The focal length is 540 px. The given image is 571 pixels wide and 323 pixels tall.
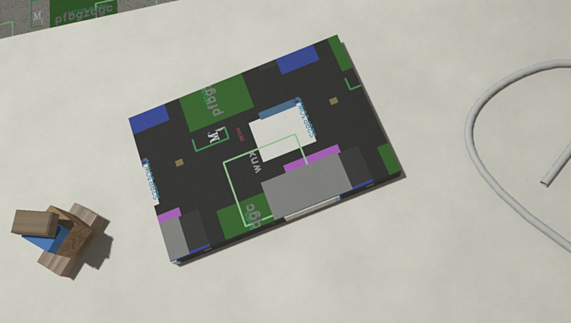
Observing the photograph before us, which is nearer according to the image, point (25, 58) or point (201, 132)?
point (201, 132)

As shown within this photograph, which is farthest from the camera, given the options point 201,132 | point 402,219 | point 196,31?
point 196,31

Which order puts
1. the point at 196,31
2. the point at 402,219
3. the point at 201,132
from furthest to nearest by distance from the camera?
1. the point at 196,31
2. the point at 201,132
3. the point at 402,219

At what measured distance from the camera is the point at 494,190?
0.44 m

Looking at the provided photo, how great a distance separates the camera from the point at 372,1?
50.8 cm

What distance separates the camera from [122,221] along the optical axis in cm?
47.7

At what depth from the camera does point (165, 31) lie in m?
0.53

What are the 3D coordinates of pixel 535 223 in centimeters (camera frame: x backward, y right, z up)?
(-42.3, 19.7, -4.9)

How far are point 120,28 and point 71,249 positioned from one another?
0.23 metres

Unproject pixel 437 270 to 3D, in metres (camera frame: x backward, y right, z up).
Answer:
(-0.429, 0.121, -0.087)

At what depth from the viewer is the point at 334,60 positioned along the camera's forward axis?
479 millimetres

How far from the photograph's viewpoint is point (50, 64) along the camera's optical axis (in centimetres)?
53.7

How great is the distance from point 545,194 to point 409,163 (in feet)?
0.36

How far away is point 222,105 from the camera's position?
1.580ft

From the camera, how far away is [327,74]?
477 mm

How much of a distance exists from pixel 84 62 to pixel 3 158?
0.394 feet

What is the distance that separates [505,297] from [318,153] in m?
0.19

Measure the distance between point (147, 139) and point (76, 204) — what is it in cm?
8.3

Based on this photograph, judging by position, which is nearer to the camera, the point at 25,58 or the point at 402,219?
the point at 402,219

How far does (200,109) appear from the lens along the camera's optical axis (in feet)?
1.59

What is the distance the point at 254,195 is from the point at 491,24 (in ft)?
0.86

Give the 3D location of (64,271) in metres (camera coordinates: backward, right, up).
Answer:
(-0.456, -0.187, -0.093)

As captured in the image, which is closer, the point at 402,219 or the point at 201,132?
the point at 402,219
